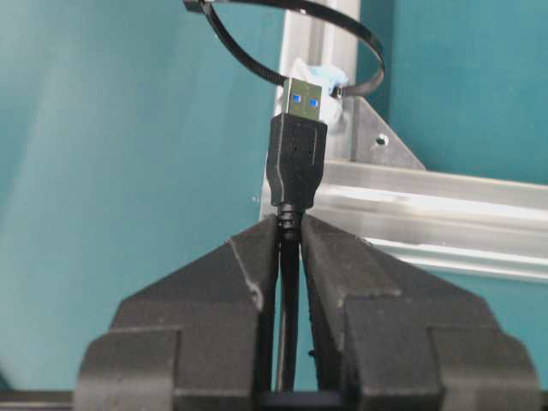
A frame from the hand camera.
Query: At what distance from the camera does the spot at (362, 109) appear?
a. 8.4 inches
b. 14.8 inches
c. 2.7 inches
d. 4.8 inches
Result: a
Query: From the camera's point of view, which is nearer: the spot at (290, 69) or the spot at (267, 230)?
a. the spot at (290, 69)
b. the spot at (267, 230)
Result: b
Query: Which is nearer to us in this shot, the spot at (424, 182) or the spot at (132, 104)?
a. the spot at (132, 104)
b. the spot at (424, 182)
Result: b
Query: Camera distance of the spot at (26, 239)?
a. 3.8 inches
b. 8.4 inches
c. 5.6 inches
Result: b
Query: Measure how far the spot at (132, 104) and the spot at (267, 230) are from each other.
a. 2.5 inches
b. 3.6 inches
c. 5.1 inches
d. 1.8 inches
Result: c
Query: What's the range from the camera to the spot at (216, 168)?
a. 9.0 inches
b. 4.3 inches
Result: a
